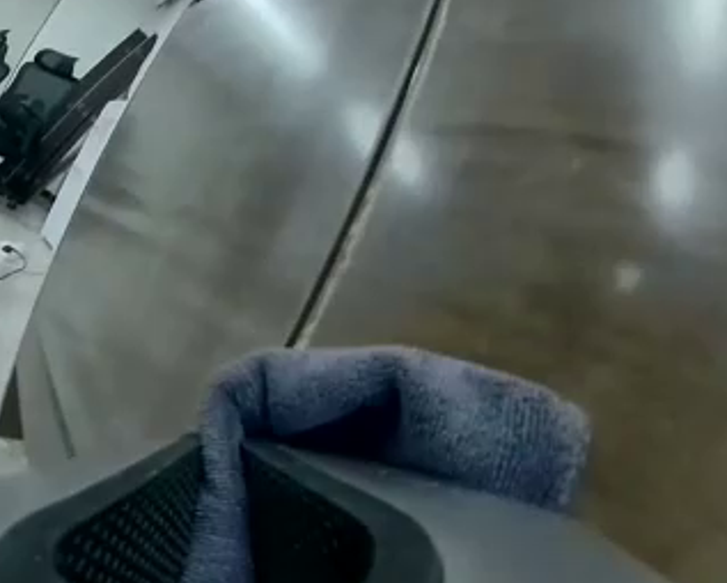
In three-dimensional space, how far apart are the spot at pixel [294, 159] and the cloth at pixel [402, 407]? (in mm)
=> 107
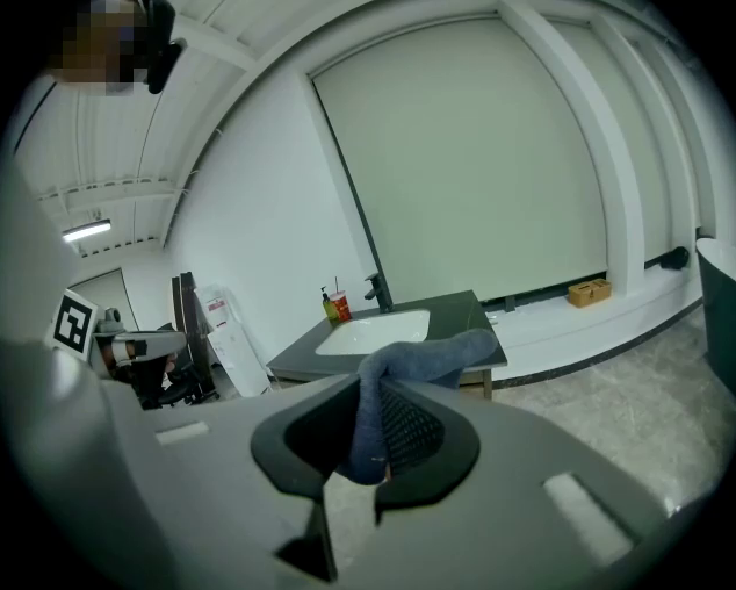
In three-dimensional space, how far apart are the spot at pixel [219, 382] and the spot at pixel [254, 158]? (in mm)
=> 2921
